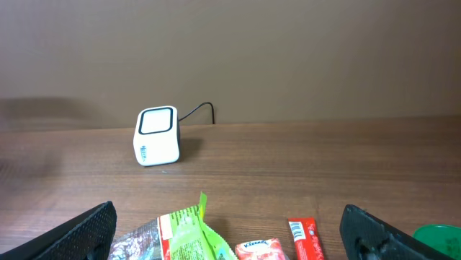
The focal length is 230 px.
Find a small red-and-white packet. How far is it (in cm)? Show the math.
Location: (303, 227)
Endpoints: (295, 242), (318, 236)
Apparent span = √((318 - 295)² + (242 - 236)²) = 24 px
Actual span ≈ 3.0 cm
Depth = focal length · actual span / apparent span = 230 · 3.0 / 24 = 28.8 cm
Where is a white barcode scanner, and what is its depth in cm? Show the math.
Location: (155, 139)
Endpoints: (134, 136), (179, 136)
Apparent span = 179 - 134 = 45 px
Actual span ≈ 9.3 cm
Depth = focal length · actual span / apparent span = 230 · 9.3 / 45 = 47.5 cm
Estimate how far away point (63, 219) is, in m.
0.369
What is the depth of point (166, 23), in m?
0.548
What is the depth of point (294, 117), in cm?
61.7
